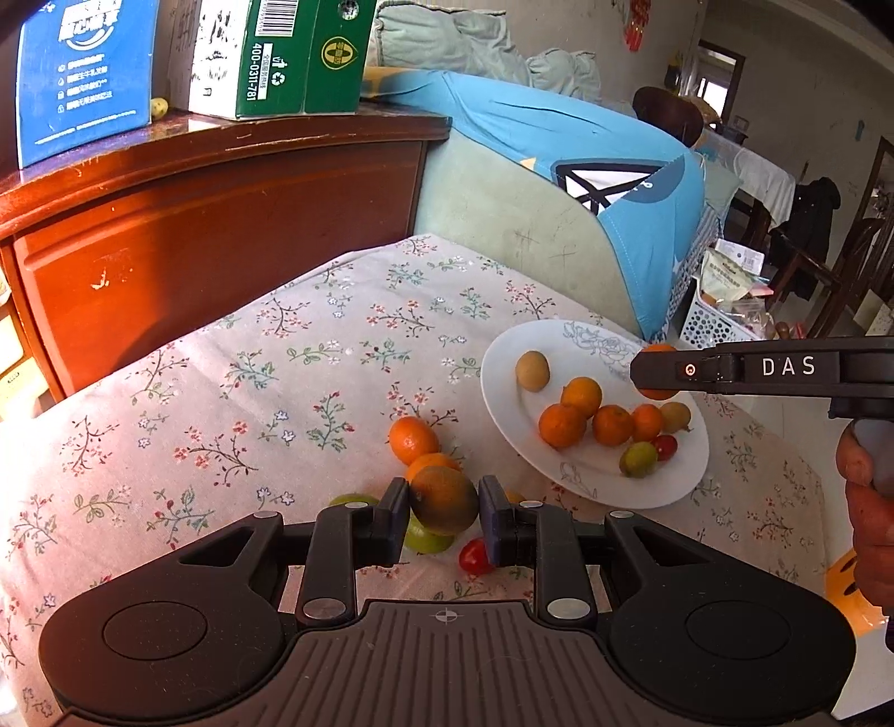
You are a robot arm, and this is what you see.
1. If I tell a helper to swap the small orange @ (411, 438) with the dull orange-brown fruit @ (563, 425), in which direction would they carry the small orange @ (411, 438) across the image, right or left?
right
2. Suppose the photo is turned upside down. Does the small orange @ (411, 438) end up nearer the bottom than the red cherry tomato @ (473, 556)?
yes
